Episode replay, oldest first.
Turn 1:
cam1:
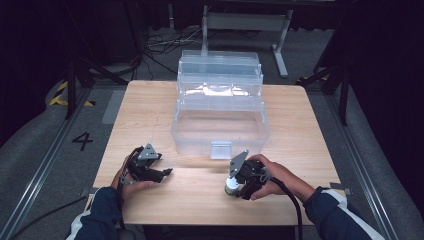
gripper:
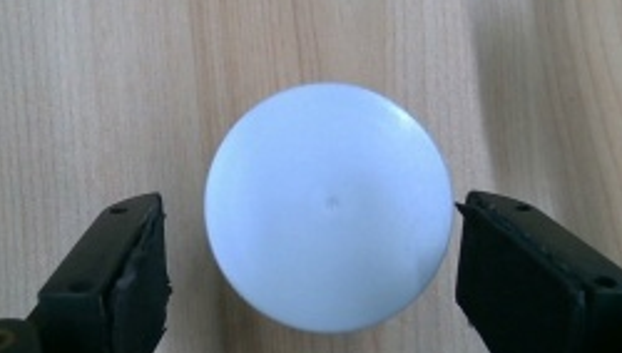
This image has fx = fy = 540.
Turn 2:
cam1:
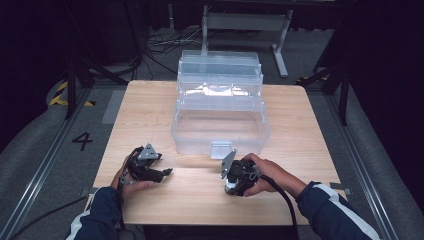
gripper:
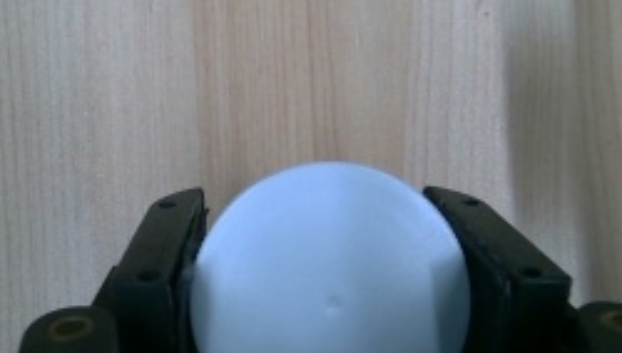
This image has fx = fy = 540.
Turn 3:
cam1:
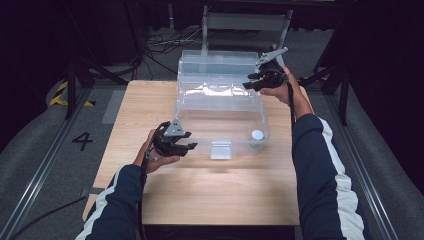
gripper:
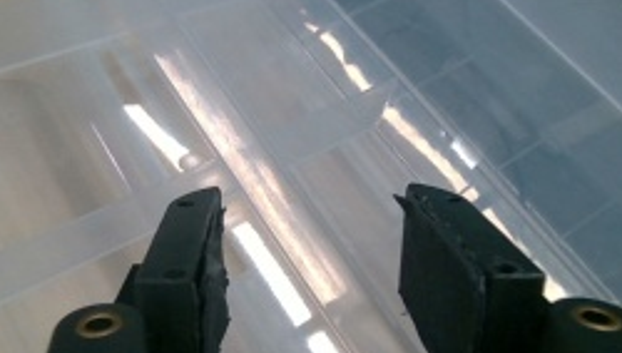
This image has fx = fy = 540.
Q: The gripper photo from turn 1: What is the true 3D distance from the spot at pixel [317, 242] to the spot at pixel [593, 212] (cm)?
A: 10
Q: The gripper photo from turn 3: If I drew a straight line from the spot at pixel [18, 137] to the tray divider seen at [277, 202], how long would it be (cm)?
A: 15
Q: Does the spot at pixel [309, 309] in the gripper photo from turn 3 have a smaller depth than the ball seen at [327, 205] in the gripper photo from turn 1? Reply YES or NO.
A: NO
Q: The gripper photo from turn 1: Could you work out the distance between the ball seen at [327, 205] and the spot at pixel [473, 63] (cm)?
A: 8
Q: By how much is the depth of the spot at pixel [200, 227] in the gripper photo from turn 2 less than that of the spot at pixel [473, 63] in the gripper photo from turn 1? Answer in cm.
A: 6
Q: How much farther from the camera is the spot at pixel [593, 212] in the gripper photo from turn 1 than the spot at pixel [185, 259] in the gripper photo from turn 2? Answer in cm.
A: 7
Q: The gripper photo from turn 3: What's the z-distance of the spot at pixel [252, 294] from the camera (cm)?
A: 28
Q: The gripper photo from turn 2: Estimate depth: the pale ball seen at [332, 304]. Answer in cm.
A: 8
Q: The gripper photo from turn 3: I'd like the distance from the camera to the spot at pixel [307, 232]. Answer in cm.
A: 31
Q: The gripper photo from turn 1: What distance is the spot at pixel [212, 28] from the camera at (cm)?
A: 14
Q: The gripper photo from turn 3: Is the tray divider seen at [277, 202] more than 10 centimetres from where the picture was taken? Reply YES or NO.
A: YES
